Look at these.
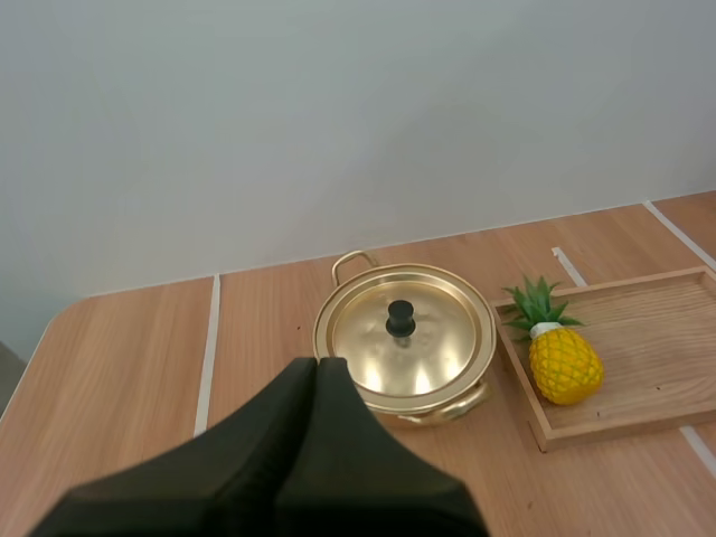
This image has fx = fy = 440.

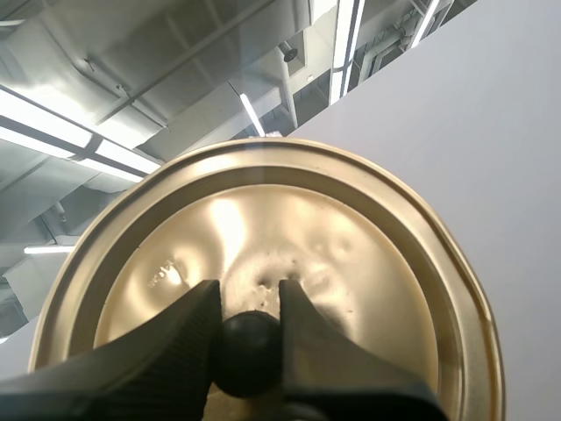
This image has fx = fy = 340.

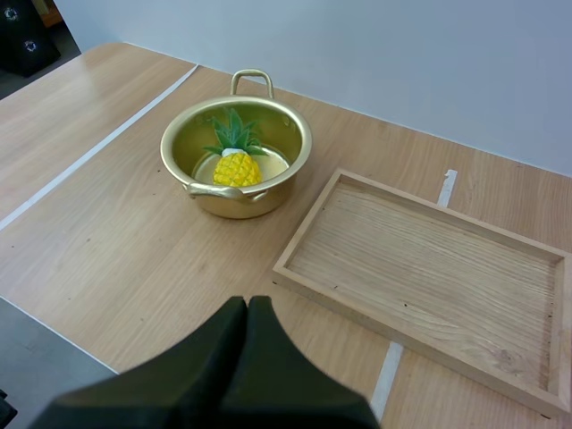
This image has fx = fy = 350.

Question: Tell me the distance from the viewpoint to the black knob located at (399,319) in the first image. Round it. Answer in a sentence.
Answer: That's 0.38 m.

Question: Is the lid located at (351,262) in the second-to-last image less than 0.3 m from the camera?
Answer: Yes.

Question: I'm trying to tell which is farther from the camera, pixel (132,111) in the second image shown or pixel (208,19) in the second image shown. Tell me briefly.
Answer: Farther: pixel (132,111) in the second image shown

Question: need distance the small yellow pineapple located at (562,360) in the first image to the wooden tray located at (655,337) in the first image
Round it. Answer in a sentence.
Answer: The distance is about 0.15 m.

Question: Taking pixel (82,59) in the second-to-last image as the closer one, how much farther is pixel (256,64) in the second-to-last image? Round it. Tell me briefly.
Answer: Something like 0.63 m.

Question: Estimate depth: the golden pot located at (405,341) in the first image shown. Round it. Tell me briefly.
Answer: 0.39 m from the camera.

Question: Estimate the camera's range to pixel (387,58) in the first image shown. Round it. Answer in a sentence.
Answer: It's roughly 0.43 m from the lens.

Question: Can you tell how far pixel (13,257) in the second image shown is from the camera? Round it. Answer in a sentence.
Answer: I'd say 2.58 m.

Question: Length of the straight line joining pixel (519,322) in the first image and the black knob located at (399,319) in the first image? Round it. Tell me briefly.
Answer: Looks like 0.13 m.

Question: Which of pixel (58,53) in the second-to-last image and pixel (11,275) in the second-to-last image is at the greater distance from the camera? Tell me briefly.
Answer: Looks like pixel (11,275) in the second-to-last image.

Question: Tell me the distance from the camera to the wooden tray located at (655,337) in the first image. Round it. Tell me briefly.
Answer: Roughly 0.45 m.

